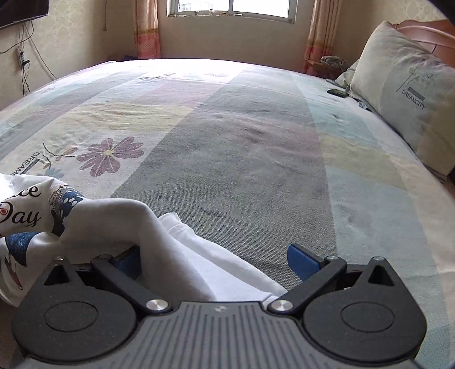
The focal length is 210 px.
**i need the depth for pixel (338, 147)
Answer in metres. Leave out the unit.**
0.325

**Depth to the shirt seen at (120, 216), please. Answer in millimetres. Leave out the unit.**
98

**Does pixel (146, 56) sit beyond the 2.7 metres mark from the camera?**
no

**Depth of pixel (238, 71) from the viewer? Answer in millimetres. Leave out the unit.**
809

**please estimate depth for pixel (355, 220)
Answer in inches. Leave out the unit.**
8.0

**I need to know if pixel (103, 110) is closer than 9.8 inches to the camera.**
no

